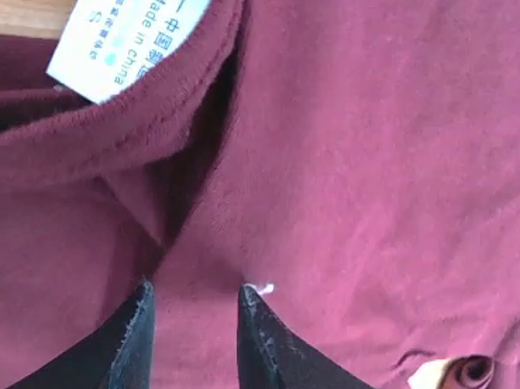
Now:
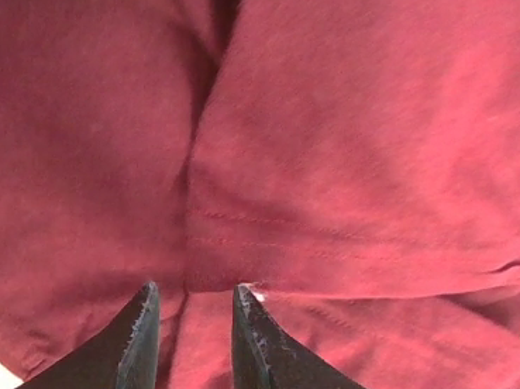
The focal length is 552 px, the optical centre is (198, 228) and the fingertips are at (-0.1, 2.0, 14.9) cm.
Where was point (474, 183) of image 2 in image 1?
[370, 305]
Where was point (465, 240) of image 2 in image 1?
[367, 347]
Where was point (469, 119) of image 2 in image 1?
[367, 257]
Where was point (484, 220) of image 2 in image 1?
[379, 330]
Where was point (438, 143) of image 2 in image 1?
[341, 287]
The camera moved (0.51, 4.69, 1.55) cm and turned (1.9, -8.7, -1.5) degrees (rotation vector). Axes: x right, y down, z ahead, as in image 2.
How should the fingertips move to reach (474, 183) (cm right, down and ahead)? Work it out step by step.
Match in image 1: (370, 305)
Lens distortion: small
With the camera's turn undone = (370, 305) rotated by (-1.9, 8.7, 1.5) degrees = (466, 335)
Disparity in y = 335 - 183 = 152 px
Pixels from centre = 335 - 228 = 107 px
Depth = (focal length * move down - pixels from centre * move ahead) / disparity = (552 * 4.69 - 107 * 1.55) / 152 = (2588.88 - 165.85) / 152 = 2423.03 / 152 = 15.9 cm
Right of the camera = (x - centre x) * depth / focal length = (474 - 198) * 15.9 / 552 = 8.0 cm
Down from the camera = (y - centre y) * depth / focal length = (183 - 228) * 15.9 / 552 = -1.3 cm
From the fingertips = (right, down, depth) - fingertips = (8.0, -1.3, 15.9) - (-0.1, 2.0, 14.9) = (8.1, -3.3, 1.0) cm
Between the fingers? no
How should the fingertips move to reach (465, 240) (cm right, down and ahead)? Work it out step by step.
Match in image 1: (367, 347)
Lens distortion: small
With the camera's turn undone = (367, 347) rotated by (-1.9, 8.7, 1.5) degrees = (462, 380)
Disparity in y = 380 - 240 = 140 px
Pixels from centre = 380 - 228 = 152 px
Depth = (focal length * move down - pixels from centre * move ahead) / disparity = (552 * 4.69 - 152 * 1.55) / 140 = (2588.88 - 235.6) / 140 = 2353.28 / 140 = 16.8 cm
Right of the camera = (x - centre x) * depth / focal length = (465 - 198) * 16.8 / 552 = 8.1 cm
Down from the camera = (y - centre y) * depth / focal length = (240 - 228) * 16.8 / 552 = 0.4 cm
From the fingertips = (right, down, depth) - fingertips = (8.1, 0.4, 16.8) - (-0.1, 2.0, 14.9) = (8.2, -1.6, 1.9) cm
Between the fingers? no
